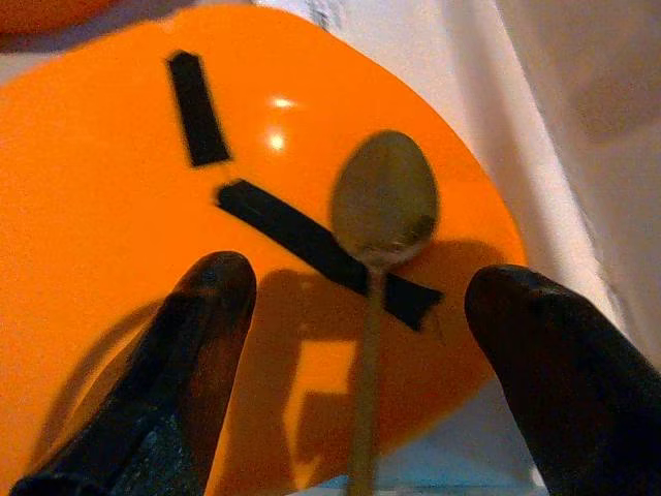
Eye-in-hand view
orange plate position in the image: 104,228
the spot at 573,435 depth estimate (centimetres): 6.7
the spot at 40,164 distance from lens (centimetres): 15.7
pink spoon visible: 0
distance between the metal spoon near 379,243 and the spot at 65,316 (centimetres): 10.2
